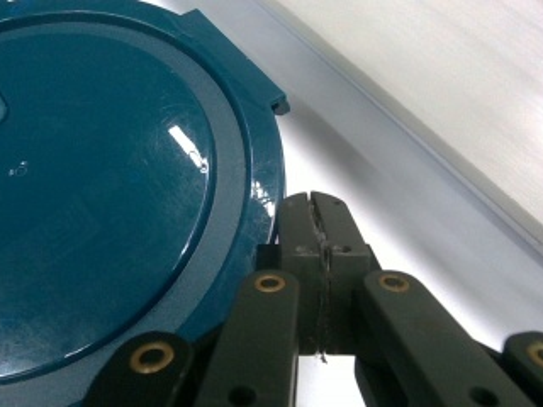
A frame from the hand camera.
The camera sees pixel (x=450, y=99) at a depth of 0.185 m.
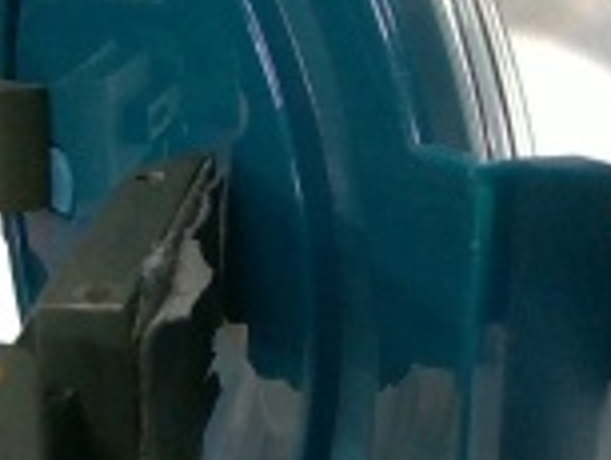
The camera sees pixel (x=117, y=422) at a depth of 0.067 m.
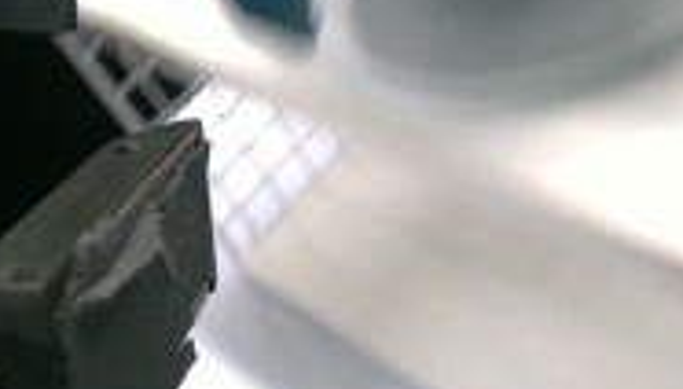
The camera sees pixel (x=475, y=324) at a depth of 0.378 m.
